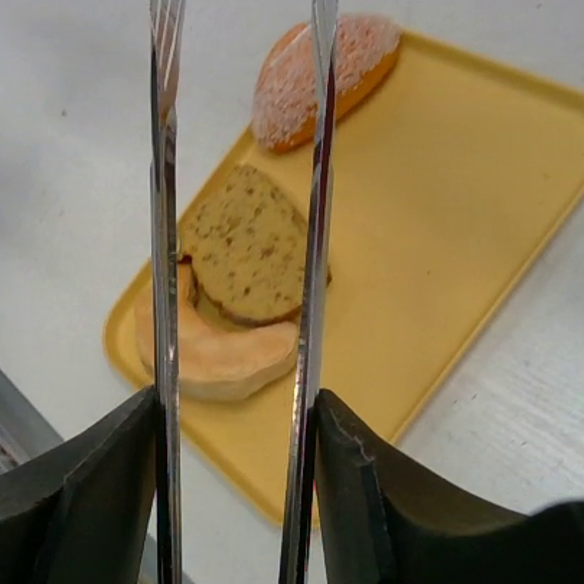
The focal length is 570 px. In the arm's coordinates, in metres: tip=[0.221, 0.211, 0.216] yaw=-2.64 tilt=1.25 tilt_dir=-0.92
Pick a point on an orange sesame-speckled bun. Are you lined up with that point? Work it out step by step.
Orange sesame-speckled bun: pixel (284, 108)
Spot straight below the gripper: (387, 472)
Offset right in the picture ≈ -0.042 m
Offset up in the picture ≈ 0.229 m
Picture right, in the arm's axes = (cos(yaw), sin(yaw)) = (cos(-2.64), sin(-2.64)) = (-0.877, -0.481)
Picture up, in the arm's axes = (-sin(yaw), cos(yaw)) = (0.481, -0.877)
Move = offset right * picture right + offset up * picture up = -0.042 * (-0.877, -0.481) + 0.229 * (0.481, -0.877) = (0.147, -0.181) m
Target = tip + move = (0.221, 0.211) + (0.147, -0.181) = (0.368, 0.030) m
Distance to move = sqrt(0.147^2 + (-0.181)^2) = 0.233 m
Lined up (within 0.02 m)? 0.233 >= 0.02, so no
